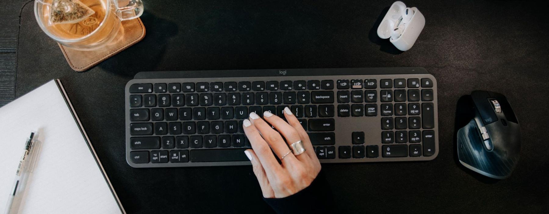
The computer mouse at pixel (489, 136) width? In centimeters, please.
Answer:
8.4
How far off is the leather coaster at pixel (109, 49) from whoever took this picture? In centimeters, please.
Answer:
50.4
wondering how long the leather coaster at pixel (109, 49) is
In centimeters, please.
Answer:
12.0
